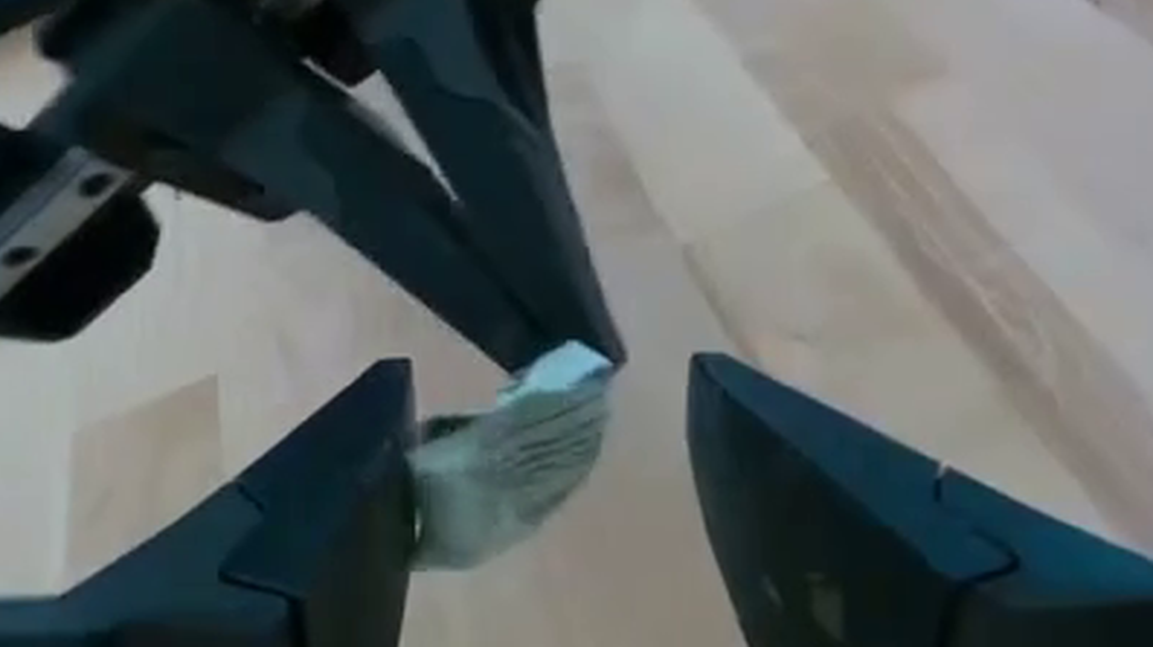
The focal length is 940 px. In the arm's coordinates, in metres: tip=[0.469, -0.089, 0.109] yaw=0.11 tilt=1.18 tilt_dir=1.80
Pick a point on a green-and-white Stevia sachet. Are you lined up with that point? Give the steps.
Green-and-white Stevia sachet: pixel (506, 459)
Going straight down, the gripper lands at: (544, 386)
Offset right in the picture ~ -0.004 m
Offset up in the picture ~ -0.010 m
Picture right, in the arm's axes = (cos(yaw), sin(yaw)) = (cos(0.11), sin(0.11)) = (0.994, 0.110)
Picture up, in the arm's axes = (-sin(yaw), cos(yaw)) = (-0.110, 0.994)
Move = offset right * picture right + offset up * picture up = -0.004 * (0.994, 0.110) + (-0.010) * (-0.110, 0.994) = (-0.003, -0.010) m
Target = tip + move = (0.469, -0.089) + (-0.003, -0.010) = (0.466, -0.099) m
Distance to move = sqrt((-0.003)**2 + (-0.010)**2) = 0.010 m
Lined up (within 0.02 m)? 0.010 < 0.02, so yes
